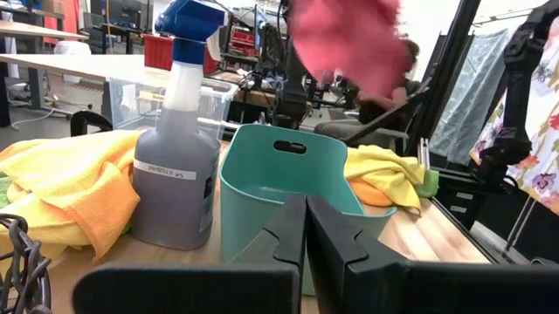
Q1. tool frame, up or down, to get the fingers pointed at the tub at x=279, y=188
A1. Down.

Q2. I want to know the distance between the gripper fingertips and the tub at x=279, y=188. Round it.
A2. About 0.43 m.

